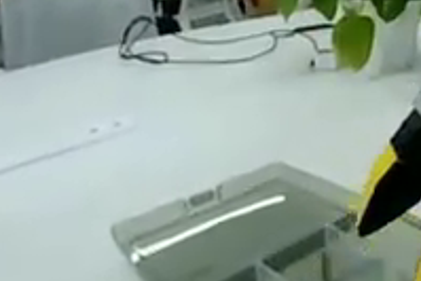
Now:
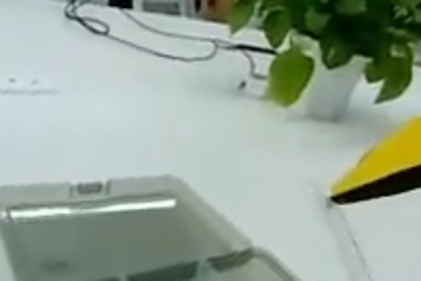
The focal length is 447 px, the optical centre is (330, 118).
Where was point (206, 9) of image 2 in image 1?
[252, 8]
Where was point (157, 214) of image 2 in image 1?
[272, 200]
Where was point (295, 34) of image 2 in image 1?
[345, 0]
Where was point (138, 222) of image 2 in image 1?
[257, 213]
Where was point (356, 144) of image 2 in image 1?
out of view
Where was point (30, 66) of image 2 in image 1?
[107, 112]
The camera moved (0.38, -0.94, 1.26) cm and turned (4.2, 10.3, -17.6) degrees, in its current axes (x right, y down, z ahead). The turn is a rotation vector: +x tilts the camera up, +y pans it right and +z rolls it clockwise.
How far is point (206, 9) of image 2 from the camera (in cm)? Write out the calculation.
Match in image 1: (252, 8)
Lens distortion: too large to triangulate
Depth by eye ≈ 393.6 cm
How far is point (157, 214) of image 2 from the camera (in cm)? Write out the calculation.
Match in image 1: (272, 200)
Lens distortion: too large to triangulate
Depth by eye ≈ 30.9 cm
